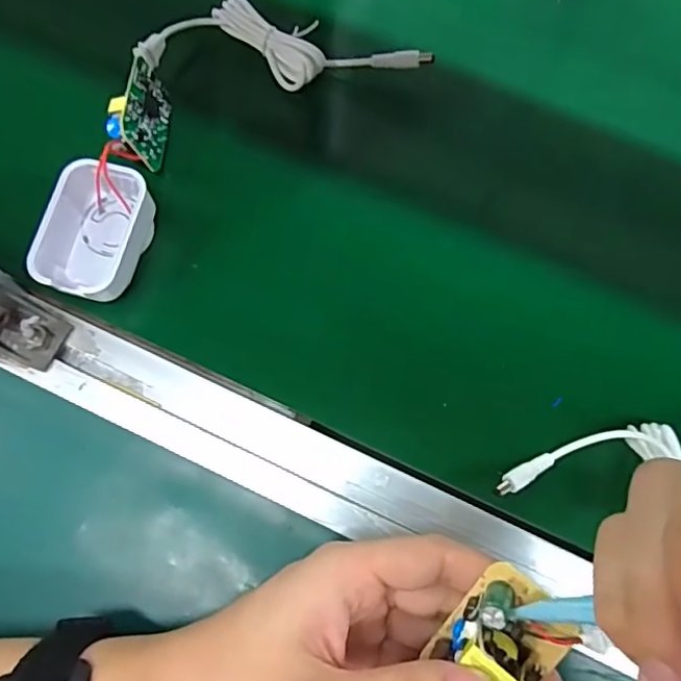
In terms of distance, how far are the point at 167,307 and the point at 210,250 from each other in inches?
1.71

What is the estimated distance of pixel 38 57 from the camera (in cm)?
61.2

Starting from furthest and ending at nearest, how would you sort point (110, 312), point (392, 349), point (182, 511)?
point (392, 349) > point (110, 312) > point (182, 511)

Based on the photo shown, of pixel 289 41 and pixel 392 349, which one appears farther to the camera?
pixel 392 349

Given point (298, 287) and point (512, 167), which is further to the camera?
point (512, 167)

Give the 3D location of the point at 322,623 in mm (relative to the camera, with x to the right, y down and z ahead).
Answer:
(-7, 102, 215)

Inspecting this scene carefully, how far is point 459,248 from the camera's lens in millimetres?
433

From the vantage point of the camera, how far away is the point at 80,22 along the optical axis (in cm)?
65.0

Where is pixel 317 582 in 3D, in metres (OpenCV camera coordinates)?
(-0.009, 0.089, 0.219)

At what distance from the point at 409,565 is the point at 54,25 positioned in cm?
65.7

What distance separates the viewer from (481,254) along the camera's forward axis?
43.6 centimetres

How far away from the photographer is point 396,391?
1.410 feet

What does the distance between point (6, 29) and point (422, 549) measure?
61.8 centimetres

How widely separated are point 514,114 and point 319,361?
11.28 inches

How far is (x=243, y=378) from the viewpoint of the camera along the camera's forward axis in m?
0.382

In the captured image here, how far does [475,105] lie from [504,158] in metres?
0.053

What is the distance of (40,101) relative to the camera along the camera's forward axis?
0.622 metres

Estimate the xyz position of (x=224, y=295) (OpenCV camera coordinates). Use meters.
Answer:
(-0.072, -0.028, 0.373)

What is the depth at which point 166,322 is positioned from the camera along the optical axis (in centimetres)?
35.3

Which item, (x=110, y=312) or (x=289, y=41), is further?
(x=289, y=41)

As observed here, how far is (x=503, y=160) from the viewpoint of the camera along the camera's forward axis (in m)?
0.525

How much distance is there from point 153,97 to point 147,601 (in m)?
0.276

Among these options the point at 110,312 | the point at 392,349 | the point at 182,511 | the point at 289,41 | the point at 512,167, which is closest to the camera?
the point at 182,511
